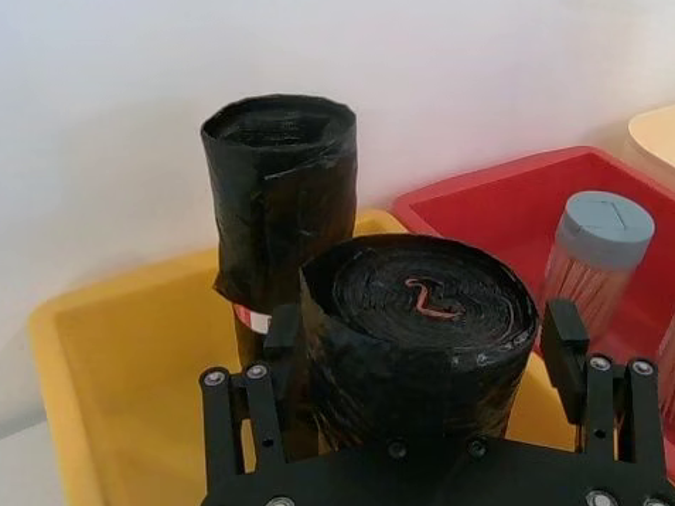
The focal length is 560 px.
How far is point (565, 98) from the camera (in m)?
0.399
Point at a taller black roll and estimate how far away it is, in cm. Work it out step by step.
Position in the image: (278, 187)
Endpoints: (213, 209), (356, 195)
Size in the image = √((356 − 213)² + (209 − 195)²) = 144 px
Real size ≈ 4.7 cm
Distance = focal length × real size / size in the image = 560 × 4.7 / 144 = 18.3 cm
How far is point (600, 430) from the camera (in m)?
0.134
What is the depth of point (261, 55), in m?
0.244
